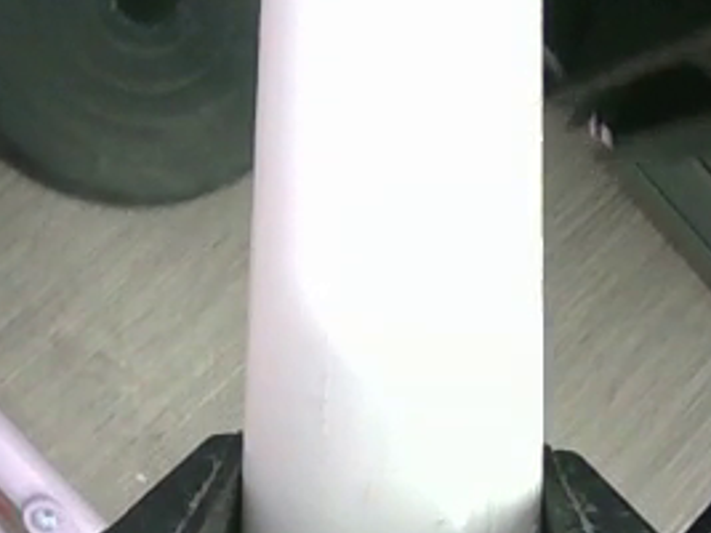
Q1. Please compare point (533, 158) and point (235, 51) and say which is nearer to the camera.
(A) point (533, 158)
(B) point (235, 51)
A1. (A) point (533, 158)

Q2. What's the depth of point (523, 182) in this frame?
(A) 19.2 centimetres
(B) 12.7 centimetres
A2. (B) 12.7 centimetres

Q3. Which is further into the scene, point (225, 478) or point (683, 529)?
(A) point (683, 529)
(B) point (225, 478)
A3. (A) point (683, 529)

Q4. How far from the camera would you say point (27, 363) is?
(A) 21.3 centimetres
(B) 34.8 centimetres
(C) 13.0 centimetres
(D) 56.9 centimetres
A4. (B) 34.8 centimetres

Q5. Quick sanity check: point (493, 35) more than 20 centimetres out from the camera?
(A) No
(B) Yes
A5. (A) No

